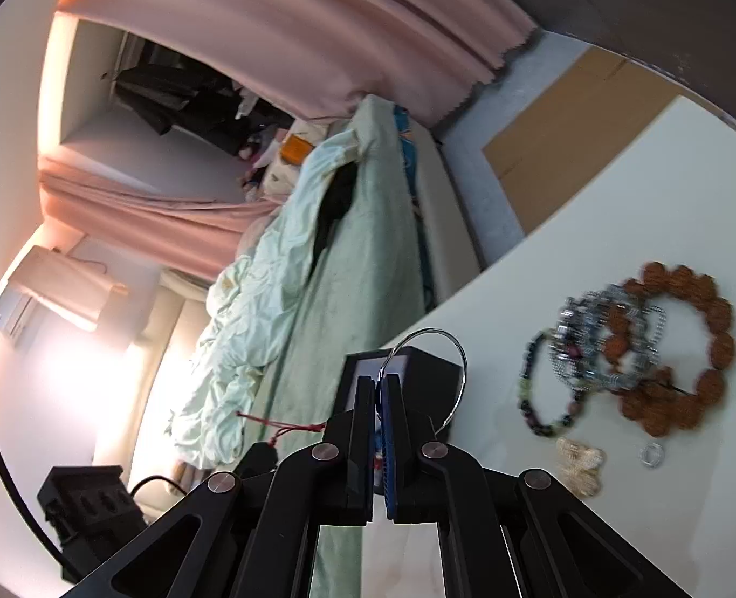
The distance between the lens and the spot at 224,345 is ninety-three centimetres.
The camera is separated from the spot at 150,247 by one hundred ninety-nine centimetres.
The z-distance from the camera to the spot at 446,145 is one hundred forty-three centimetres.
